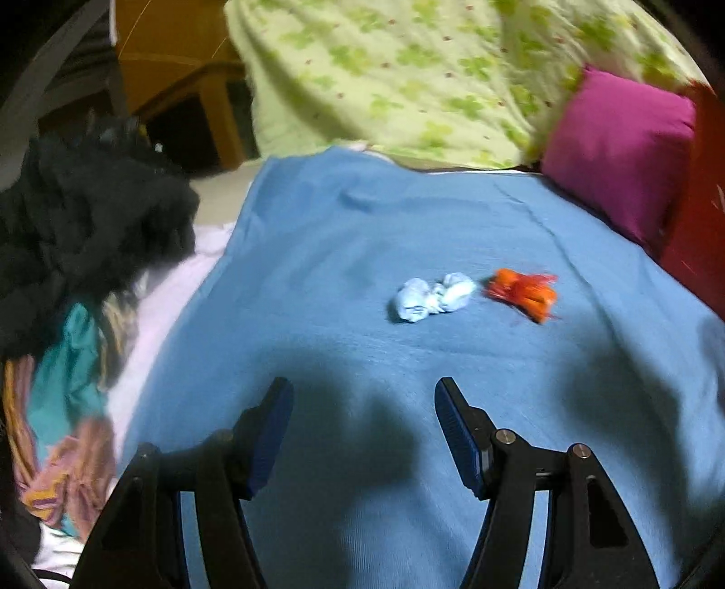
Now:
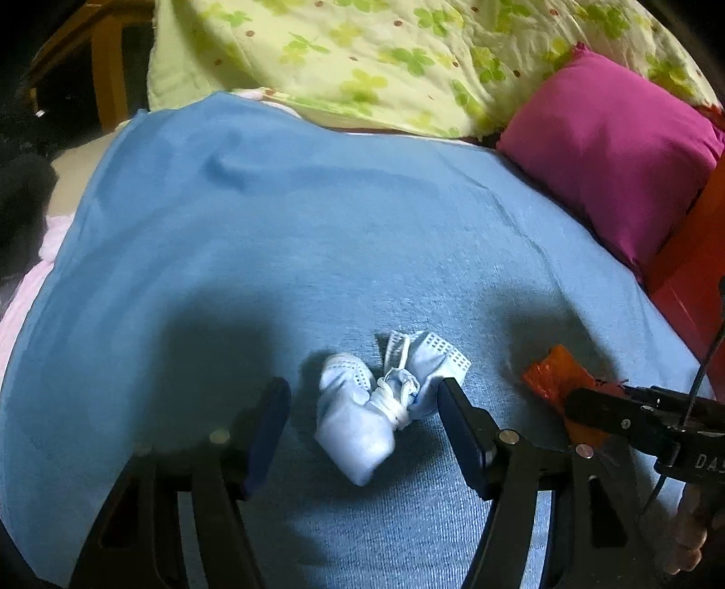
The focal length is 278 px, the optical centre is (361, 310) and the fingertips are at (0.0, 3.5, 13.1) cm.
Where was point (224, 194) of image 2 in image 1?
[356, 214]
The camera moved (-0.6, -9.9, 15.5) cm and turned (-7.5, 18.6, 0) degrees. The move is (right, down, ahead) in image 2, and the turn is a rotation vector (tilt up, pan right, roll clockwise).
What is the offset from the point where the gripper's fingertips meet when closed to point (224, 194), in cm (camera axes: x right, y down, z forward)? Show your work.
In image 1: (356, 214)
Lens distortion: too large to triangulate
Estimated depth ≈ 24.2 cm
Right of the camera ≈ -14.1 cm
Down from the camera ≈ -11.9 cm
From the fingertips = (right, down, depth) − fingertips = (-14.1, -11.9, 24.2) − (0.0, 3.5, 13.1) = (-14.1, -15.4, 11.1) cm
Between the fingers? no
